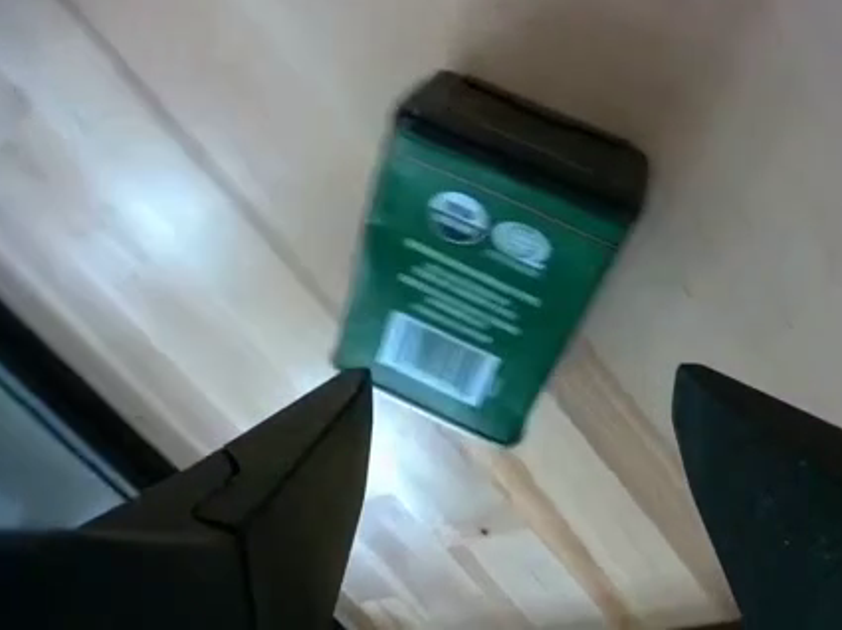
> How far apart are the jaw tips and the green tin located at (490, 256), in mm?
44 millimeters
